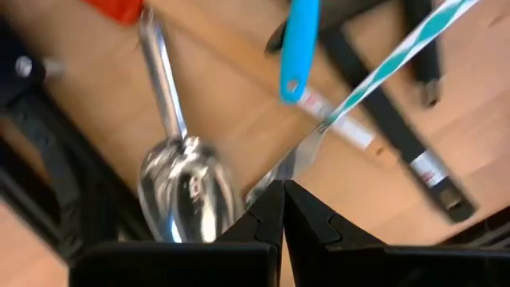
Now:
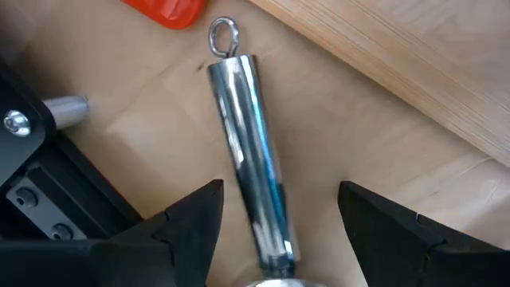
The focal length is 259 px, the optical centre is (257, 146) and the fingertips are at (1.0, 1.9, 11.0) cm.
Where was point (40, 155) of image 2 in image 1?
[27, 94]
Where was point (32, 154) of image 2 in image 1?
[27, 88]
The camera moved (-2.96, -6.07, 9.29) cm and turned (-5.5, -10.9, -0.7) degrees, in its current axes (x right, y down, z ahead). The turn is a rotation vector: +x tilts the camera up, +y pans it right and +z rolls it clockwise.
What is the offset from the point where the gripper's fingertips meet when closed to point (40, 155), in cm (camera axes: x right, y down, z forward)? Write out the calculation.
Match in image 1: (27, 94)
Lens distortion: small
Without the rotation = (27, 94) rotated by (5.5, 10.9, 0.7) degrees = (100, 74)
Disparity in y = 74 - 155 = -81 px
Pixels from centre = 74 - 146 = -72 px
Depth = (focal length · move down - pixels from centre · move ahead) / disparity = (259 · (-6.07) - (-72) · 9.29) / (-81) = (-1572.13 - (-668.88)) / (-81) = -903.25 / (-81) = 11.2 cm
Right of the camera = (x - centre x) · depth / focal length = (40 - 257) · 11.2 / 259 = -9.4 cm
Down from the camera = (y - centre y) · depth / focal length = (155 - 146) · 11.2 / 259 = 0.4 cm
Offset = (right, down, depth) - fingertips = (-9.4, 0.4, 11.2) - (1.0, 1.9, 11.0) = (-10.4, -1.5, 0.2) cm
If I closed now, would that point be between the fingertips? no
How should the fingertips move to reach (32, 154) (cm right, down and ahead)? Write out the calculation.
Match in image 1: (27, 88)
Lens distortion: small
Without the rotation = (27, 88) rotated by (5.5, 10.9, 0.7) degrees = (100, 69)
Disparity in y = 69 - 154 = -85 px
Pixels from centre = 69 - 146 = -77 px
Depth = (focal length · move down - pixels from centre · move ahead) / disparity = (259 · (-6.07) - (-77) · 9.29) / (-85) = (-1572.13 - (-715.33)) / (-85) = -856.8 / (-85) = 10.1 cm
Right of the camera = (x - centre x) · depth / focal length = (32 - 257) · 10.1 / 259 = -8.8 cm
Down from the camera = (y - centre y) · depth / focal length = (154 - 146) · 10.1 / 259 = 0.3 cm
Offset = (right, down, depth) - fingertips = (-8.8, 0.3, 10.1) - (1.0, 1.9, 11.0) = (-9.8, -1.6, -0.9) cm
If I closed now, would that point be between the fingertips? no
